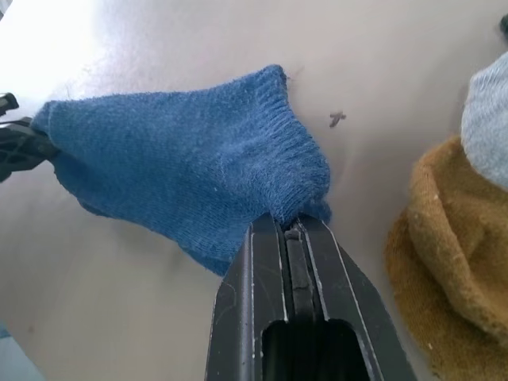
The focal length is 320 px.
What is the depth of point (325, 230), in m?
0.08
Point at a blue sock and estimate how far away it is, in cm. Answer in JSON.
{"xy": [187, 166], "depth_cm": 13.6}
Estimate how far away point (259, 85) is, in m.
0.13
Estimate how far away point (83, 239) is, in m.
0.20
